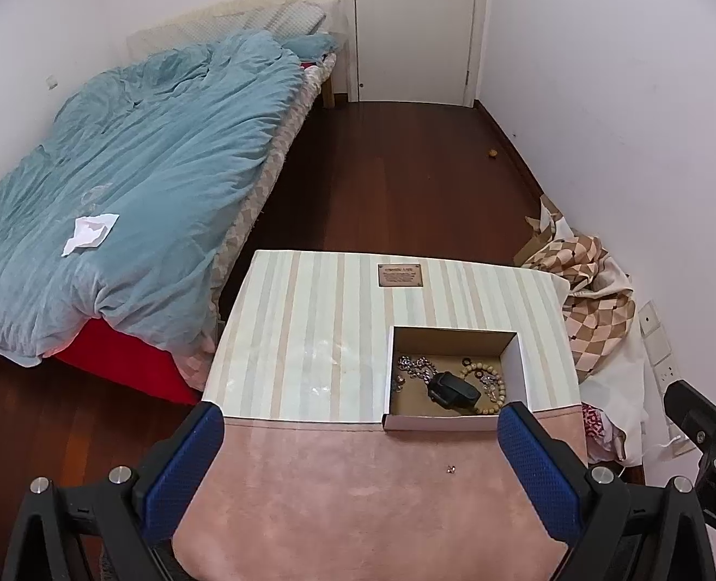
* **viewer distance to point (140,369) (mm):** 602
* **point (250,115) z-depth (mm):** 778
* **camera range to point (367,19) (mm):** 1684
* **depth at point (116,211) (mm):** 467
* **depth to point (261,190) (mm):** 785
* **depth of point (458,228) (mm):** 1324
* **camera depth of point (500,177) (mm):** 1575
